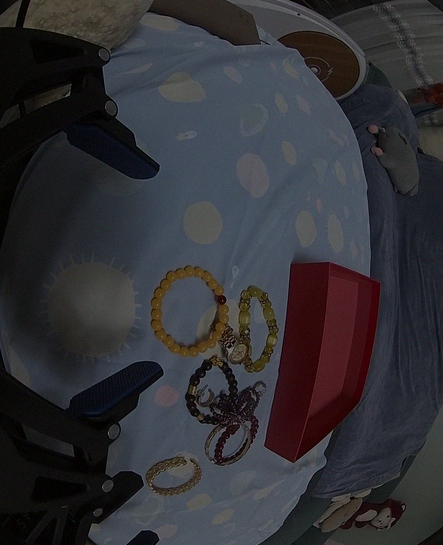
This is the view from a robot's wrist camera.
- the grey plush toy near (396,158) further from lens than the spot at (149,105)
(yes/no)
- Yes
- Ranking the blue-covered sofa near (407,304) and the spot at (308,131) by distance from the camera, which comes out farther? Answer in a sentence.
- From the camera's viewpoint, the farther of the blue-covered sofa near (407,304) and the spot at (308,131) is the blue-covered sofa near (407,304).
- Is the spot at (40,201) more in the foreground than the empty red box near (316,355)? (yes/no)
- Yes
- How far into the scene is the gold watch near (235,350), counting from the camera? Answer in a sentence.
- The camera is separated from the gold watch near (235,350) by 18.0 cm.
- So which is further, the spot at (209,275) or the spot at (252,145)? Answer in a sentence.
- Ranking the spot at (209,275) and the spot at (252,145) by depth, the farther comes out as the spot at (252,145).
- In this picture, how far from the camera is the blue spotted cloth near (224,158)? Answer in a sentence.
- The camera's distance to the blue spotted cloth near (224,158) comes out to 18.3 cm.
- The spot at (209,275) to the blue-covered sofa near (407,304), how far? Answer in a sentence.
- The actual distance between the spot at (209,275) and the blue-covered sofa near (407,304) is close to 123.9 cm.
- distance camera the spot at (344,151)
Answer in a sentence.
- Measured from the camera, the spot at (344,151) is 37.8 cm away.
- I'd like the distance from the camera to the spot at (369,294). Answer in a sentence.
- The range from the camera to the spot at (369,294) is 35.6 cm.
